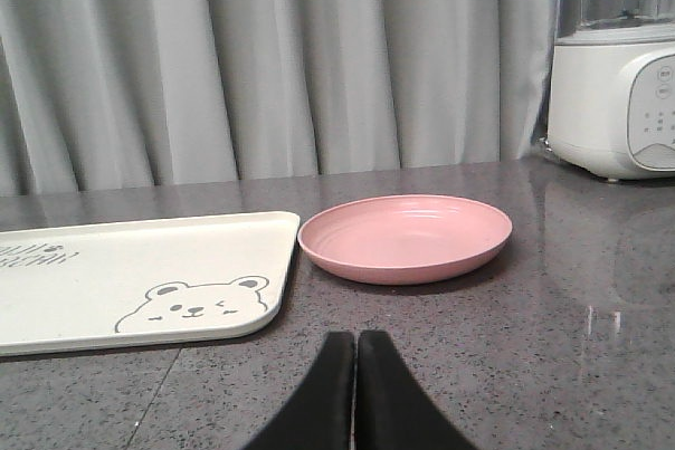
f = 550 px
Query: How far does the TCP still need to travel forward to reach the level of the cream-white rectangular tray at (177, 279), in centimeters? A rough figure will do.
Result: 35 cm
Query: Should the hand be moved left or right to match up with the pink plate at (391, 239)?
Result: Right
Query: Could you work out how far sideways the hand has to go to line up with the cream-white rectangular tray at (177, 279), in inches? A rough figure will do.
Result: 6 in left
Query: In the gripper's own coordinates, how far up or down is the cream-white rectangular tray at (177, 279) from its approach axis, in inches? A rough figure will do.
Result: 6 in down
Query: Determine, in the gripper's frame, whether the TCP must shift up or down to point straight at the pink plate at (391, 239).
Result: Down
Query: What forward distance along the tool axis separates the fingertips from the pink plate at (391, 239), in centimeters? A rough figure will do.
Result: 41 cm
